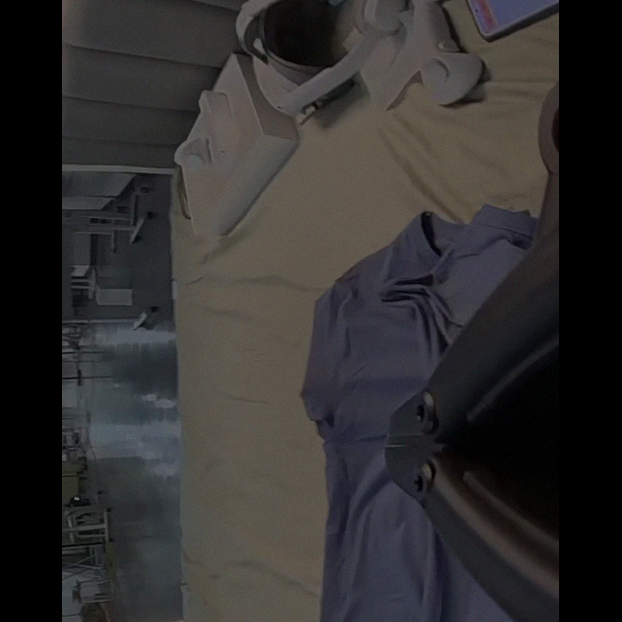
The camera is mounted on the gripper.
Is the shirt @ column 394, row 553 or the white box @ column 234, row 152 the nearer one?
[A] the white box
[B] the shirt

[B]

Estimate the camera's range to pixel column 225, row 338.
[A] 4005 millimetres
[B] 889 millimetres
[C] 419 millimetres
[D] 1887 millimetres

[B]

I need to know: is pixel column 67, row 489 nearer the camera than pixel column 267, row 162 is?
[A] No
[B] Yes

[A]

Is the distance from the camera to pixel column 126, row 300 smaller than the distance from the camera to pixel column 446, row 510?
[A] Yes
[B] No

[B]

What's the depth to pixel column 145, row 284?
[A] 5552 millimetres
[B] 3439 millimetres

[B]

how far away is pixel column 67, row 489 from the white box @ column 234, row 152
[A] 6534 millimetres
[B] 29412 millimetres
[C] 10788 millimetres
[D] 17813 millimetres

[A]

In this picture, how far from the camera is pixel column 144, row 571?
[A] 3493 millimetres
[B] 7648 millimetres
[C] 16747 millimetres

[A]

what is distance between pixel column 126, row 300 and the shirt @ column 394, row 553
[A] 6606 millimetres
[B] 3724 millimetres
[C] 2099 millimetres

[B]

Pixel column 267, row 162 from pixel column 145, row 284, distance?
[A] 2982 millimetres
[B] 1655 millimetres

[A]

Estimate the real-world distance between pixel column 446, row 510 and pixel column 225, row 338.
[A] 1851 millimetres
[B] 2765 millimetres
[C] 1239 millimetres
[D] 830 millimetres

[D]

